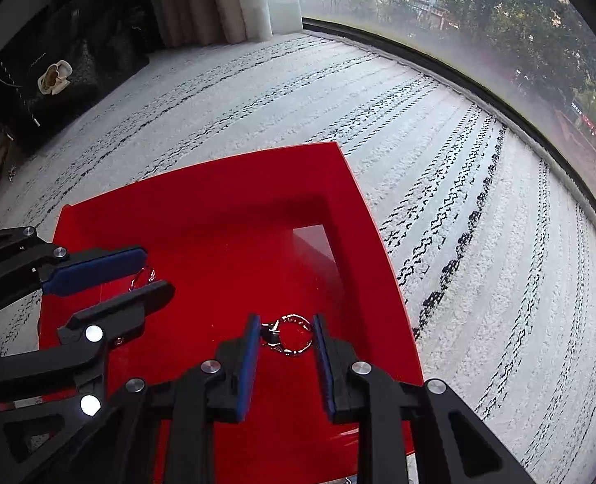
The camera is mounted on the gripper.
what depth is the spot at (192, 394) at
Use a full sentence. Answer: The spot at (192, 394) sits 6.1 cm from the camera.
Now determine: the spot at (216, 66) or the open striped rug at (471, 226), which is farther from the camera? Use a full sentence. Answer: Checking the spot at (216, 66) against the open striped rug at (471, 226), the farther from the camera turns out to be the spot at (216, 66).
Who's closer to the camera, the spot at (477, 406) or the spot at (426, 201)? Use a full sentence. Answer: From the camera's viewpoint, the closer of the spot at (477, 406) and the spot at (426, 201) is the spot at (477, 406).
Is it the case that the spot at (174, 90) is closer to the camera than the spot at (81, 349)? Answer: Nope
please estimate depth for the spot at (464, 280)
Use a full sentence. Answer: The spot at (464, 280) has a depth from the camera of 16.5 cm.
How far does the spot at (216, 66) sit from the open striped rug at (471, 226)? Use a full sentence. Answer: A string stretched from the open striped rug at (471, 226) to the spot at (216, 66) would measure 41.8 cm.
